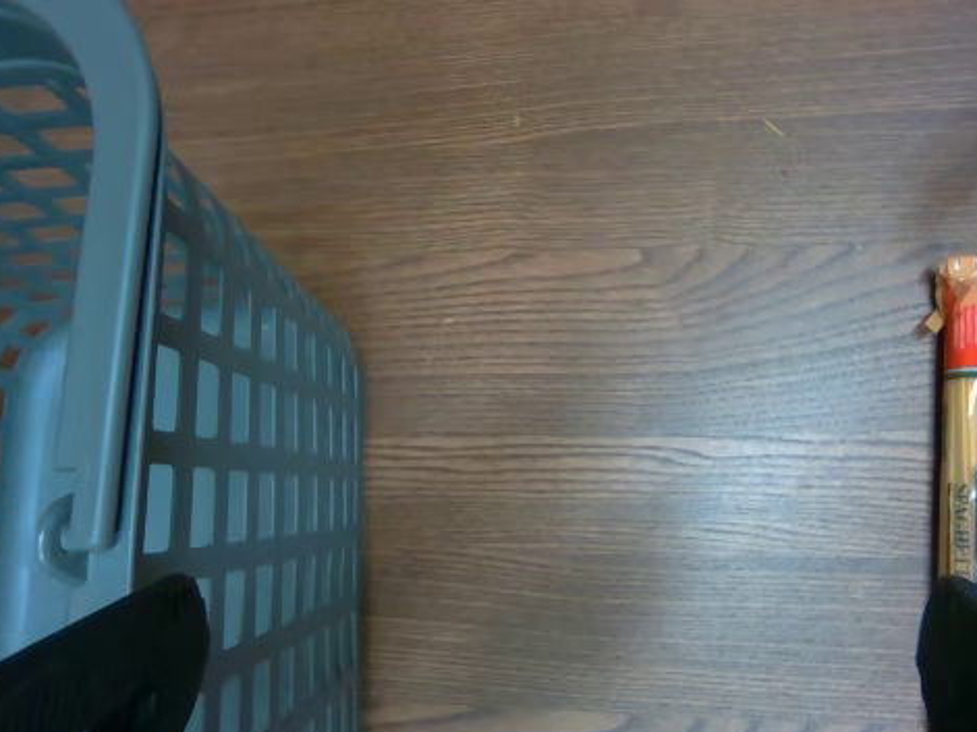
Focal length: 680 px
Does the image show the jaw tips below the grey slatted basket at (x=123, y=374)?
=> Yes.
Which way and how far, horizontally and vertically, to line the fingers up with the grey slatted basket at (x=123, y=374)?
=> Left: 10.0 cm / up: 0.4 cm.
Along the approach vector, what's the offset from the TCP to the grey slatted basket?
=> 7.0 cm.
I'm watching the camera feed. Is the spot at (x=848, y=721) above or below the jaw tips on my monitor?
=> Below.
